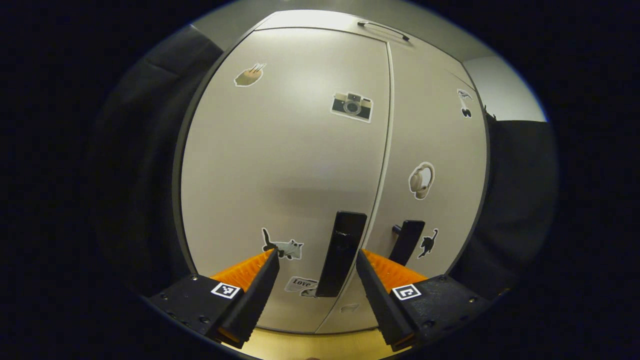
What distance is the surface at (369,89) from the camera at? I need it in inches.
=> Measured from the camera, the surface at (369,89) is 5.9 inches away.
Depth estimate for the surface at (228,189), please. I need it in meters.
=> From where the picture was taken, the surface at (228,189) is about 0.148 meters away.
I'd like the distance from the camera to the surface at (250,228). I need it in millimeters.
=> The z-distance from the camera to the surface at (250,228) is 153 millimeters.
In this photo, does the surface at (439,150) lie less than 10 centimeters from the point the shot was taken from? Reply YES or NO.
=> NO
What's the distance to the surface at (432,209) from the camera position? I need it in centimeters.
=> The surface at (432,209) sits 16.7 centimeters from the camera.
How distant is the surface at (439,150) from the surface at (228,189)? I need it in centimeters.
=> Straight-line distance, the surface at (228,189) to the surface at (439,150): 25.6 centimeters.
